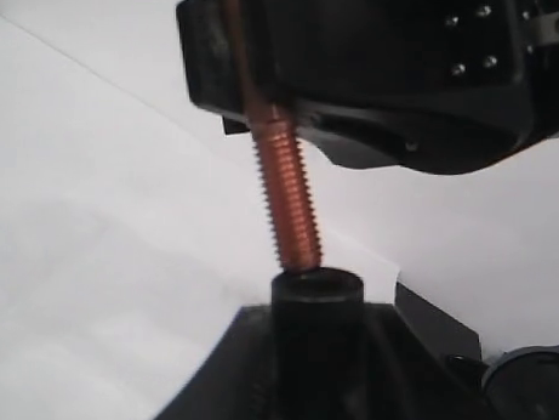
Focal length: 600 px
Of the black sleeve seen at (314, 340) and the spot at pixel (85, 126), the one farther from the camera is the spot at pixel (85, 126).
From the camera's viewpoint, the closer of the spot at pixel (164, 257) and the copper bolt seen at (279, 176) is the copper bolt seen at (279, 176).
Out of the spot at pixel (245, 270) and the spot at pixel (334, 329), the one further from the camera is the spot at pixel (245, 270).
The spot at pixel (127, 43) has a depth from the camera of 66.1 cm.
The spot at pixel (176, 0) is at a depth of 62.0 cm.
